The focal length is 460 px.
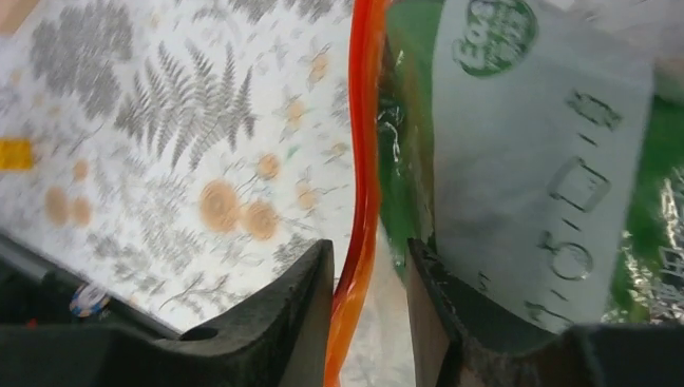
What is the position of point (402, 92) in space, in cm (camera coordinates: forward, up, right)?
(13.5, 3.0, 1.8)

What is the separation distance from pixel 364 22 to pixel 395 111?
27 millimetres

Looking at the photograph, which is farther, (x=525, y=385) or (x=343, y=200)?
(x=343, y=200)

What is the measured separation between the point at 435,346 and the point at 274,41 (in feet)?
0.889

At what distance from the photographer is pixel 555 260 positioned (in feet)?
0.417

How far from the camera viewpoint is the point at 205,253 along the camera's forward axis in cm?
36.0

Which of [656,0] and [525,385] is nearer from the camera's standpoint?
[525,385]

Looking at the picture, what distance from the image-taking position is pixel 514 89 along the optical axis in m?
0.123

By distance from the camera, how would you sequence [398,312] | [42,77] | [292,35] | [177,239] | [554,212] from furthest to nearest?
1. [42,77]
2. [177,239]
3. [292,35]
4. [398,312]
5. [554,212]

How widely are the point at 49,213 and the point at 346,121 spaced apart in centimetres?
34.8

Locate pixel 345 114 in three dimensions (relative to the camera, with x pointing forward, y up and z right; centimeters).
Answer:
(28.9, 5.0, 0.3)

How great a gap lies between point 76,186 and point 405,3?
411mm

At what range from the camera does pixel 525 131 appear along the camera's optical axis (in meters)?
0.124

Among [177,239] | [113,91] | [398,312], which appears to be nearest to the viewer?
[398,312]

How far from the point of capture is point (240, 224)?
340 mm

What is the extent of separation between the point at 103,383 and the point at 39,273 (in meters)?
0.535

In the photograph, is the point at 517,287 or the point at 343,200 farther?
the point at 343,200

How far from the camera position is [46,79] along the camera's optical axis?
452 millimetres

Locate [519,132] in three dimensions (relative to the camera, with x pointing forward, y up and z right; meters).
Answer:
(0.124, 0.017, 0.050)

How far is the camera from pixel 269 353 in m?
0.065

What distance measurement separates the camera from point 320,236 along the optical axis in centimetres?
30.5

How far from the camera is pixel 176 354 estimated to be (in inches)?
1.67
